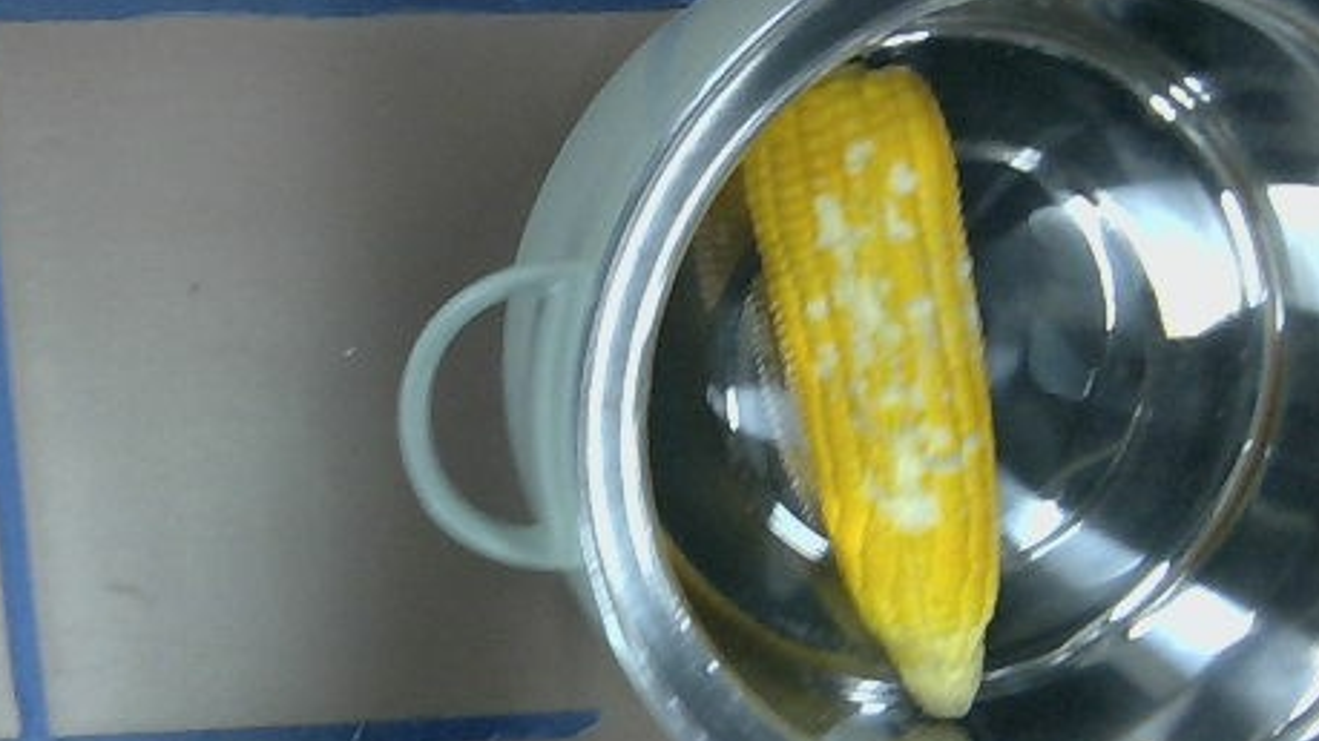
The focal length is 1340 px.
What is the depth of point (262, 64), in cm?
41.6
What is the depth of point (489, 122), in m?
0.425
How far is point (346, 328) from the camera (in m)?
0.440
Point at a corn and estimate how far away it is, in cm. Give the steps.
Position in the image: (849, 176)
Edges: (800, 412), (982, 374)
Apparent span = √((982 - 800)² + (412 - 374)²) = 186 px
Real span ≈ 4.8 cm
Distance from the camera = focal length · real span / apparent span = 1340 · 4.8 / 186 = 34.6 cm
